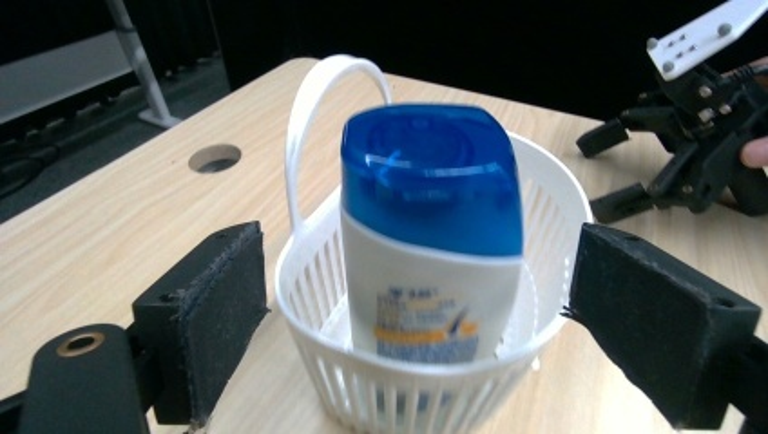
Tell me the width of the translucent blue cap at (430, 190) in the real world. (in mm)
42mm
